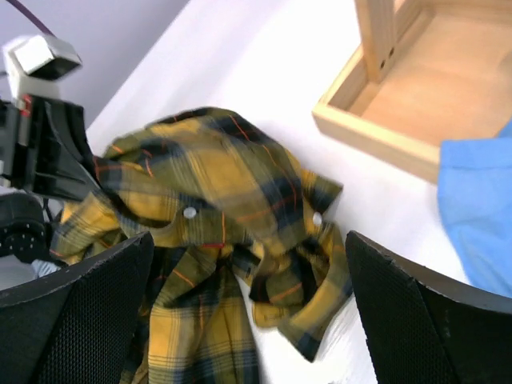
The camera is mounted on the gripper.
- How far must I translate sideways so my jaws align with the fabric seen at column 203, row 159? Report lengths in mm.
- left by 45 mm
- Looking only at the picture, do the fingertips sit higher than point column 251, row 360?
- yes
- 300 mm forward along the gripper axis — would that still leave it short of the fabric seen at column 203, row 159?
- no
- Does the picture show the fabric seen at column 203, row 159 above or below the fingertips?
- above
